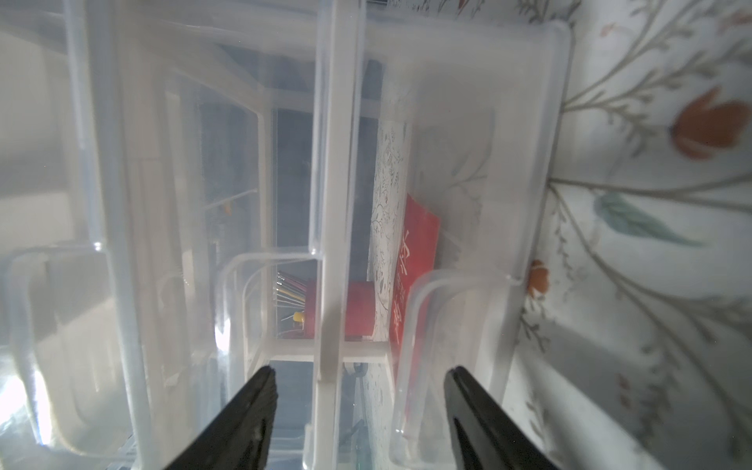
distance left right from fingers to the organizer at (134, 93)?
7.3 centimeters to the left
How far is the organizer beyond where the jaws currently end, along the gripper axis?
2.8 centimeters
Based on the wrist camera, what up or down move of the end effector aligns it with the organizer?
8.7 centimeters up
